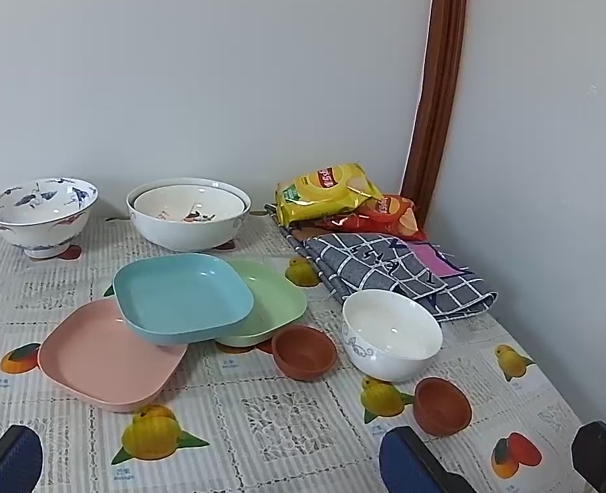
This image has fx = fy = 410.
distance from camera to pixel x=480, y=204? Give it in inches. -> 31.2
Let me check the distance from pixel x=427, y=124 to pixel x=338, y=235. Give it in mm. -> 401
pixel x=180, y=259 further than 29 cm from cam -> Yes
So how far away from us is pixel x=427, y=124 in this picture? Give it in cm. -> 85.5
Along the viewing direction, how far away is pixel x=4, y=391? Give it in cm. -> 30.4
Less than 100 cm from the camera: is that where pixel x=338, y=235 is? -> Yes
